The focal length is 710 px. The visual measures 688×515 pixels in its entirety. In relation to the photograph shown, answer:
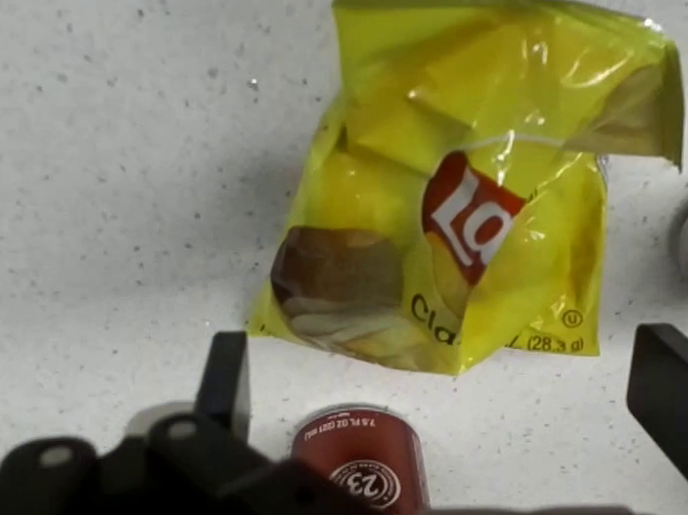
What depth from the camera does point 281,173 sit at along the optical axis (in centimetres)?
23.0

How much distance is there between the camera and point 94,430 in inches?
12.03

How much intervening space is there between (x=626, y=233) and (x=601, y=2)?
0.275ft

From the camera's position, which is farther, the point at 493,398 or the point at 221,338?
the point at 493,398

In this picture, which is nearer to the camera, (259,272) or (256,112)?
(256,112)

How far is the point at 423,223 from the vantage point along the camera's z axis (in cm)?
19.4

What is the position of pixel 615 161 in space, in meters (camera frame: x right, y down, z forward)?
(0.086, -0.031, 0.234)

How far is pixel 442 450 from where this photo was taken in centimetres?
32.4

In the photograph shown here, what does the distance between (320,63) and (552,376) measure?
165 mm

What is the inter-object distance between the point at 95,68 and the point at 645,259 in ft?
0.640

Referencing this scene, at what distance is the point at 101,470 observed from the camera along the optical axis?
10.7cm

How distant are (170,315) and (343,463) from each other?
0.290 feet

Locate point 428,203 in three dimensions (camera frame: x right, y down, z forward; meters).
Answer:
(0.022, -0.014, 0.189)

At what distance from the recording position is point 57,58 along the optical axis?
0.203 metres

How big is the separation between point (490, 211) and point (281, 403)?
0.156m

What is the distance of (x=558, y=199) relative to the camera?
22.4 cm

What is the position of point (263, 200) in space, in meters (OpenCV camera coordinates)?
(-0.027, -0.019, 0.236)

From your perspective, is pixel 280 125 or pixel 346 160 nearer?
pixel 346 160

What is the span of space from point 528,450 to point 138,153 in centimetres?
21.6

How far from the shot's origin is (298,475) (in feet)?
0.306

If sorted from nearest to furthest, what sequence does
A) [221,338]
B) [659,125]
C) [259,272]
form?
[221,338] → [659,125] → [259,272]

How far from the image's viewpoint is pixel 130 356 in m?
0.278

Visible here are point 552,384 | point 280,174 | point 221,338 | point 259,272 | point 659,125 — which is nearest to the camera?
point 221,338
